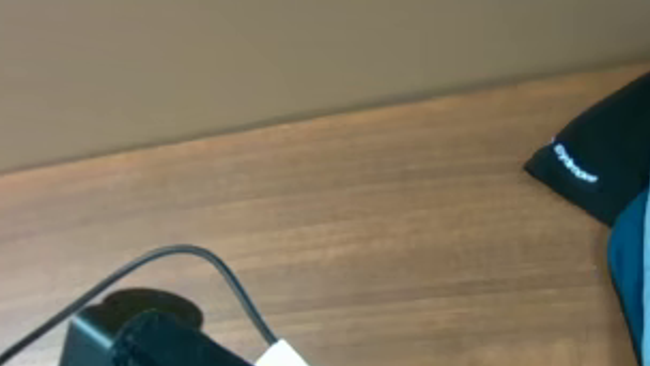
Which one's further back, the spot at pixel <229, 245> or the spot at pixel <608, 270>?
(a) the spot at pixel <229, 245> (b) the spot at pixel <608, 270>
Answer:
a
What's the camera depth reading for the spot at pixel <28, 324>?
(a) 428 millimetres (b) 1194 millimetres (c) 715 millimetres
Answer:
c
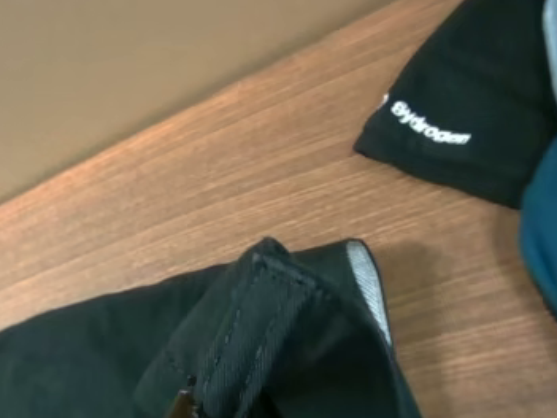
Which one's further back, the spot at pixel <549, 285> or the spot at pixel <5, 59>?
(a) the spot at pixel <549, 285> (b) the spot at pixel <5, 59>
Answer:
b
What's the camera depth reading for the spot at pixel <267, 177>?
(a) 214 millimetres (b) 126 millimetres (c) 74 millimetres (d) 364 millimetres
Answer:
d
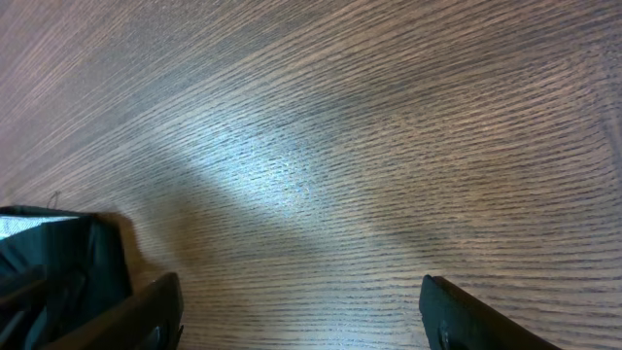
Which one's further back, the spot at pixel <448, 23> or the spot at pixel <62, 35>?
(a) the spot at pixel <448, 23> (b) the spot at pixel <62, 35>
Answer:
b
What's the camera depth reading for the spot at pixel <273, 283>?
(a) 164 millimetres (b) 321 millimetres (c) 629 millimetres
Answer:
a
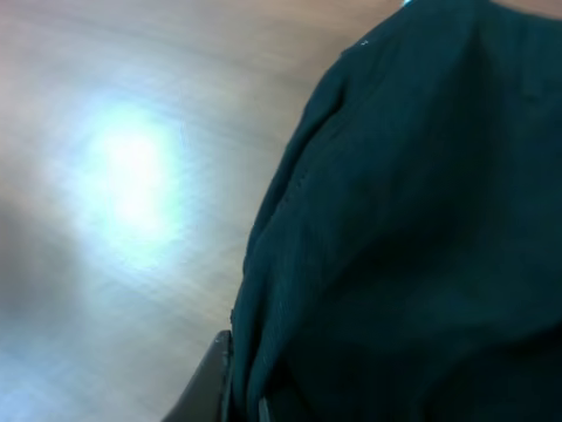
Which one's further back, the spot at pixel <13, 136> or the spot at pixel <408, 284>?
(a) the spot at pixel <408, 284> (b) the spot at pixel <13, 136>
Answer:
b
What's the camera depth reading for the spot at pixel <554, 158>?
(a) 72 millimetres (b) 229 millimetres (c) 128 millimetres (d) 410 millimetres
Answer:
b
